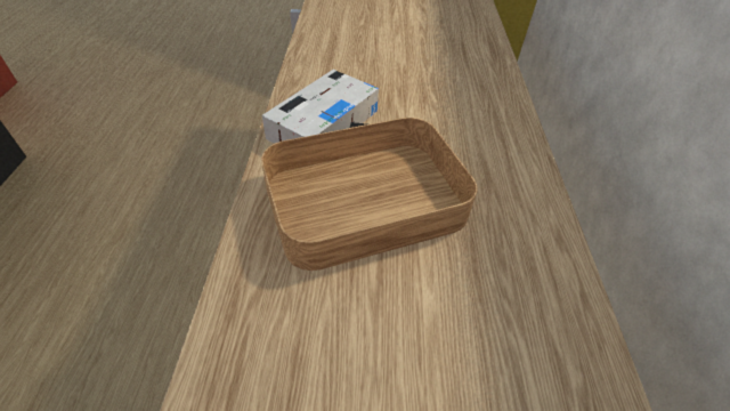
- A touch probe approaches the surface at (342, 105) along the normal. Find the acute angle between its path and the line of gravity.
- 1°
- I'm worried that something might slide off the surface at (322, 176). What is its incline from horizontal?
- 0°
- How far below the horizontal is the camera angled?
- 47°
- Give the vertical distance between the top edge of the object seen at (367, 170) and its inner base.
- 2.5 inches
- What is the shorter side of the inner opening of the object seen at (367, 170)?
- 8.6 inches
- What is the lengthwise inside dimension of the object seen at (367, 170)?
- 11.8 inches
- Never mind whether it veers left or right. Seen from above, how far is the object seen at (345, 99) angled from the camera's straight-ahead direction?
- 33°
